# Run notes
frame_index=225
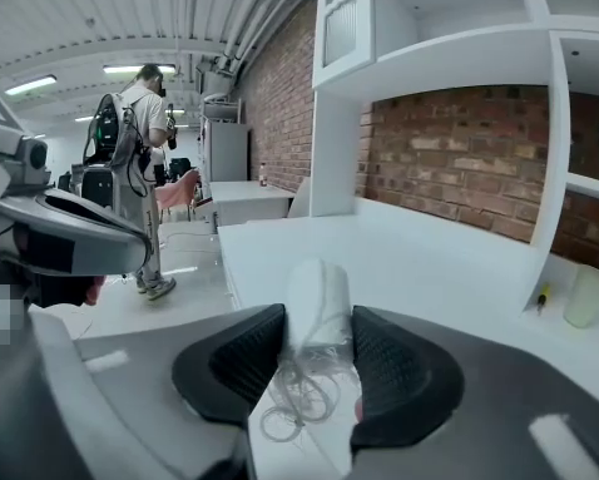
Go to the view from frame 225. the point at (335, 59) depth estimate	456 mm
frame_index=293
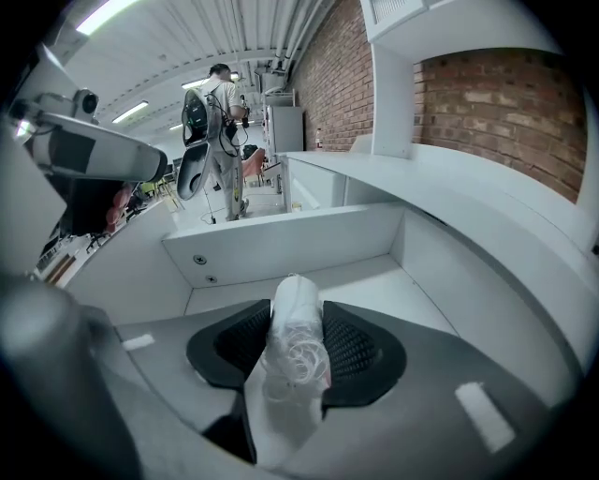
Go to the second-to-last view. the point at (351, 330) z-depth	99 mm
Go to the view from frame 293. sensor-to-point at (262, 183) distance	3410 mm
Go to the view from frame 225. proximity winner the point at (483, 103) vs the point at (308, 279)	the point at (308, 279)
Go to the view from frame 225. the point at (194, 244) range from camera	2241 mm
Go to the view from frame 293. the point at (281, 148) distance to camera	2202 mm
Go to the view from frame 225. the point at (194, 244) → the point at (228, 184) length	918 mm
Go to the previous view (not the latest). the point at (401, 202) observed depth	704 mm
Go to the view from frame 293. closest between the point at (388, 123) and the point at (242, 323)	the point at (242, 323)
